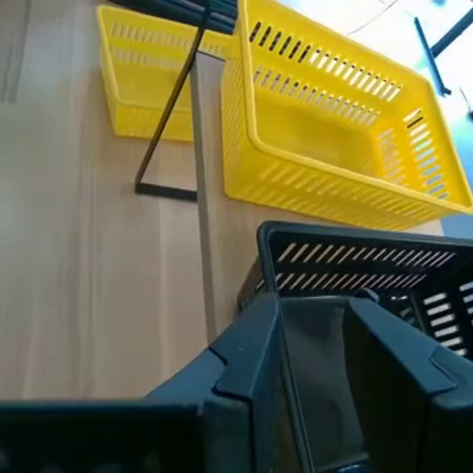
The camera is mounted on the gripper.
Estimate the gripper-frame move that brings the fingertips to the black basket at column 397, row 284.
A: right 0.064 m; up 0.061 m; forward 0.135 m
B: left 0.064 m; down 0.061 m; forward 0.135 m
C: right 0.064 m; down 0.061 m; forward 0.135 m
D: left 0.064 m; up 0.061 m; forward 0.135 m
C
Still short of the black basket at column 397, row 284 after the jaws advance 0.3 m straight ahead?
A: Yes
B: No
B
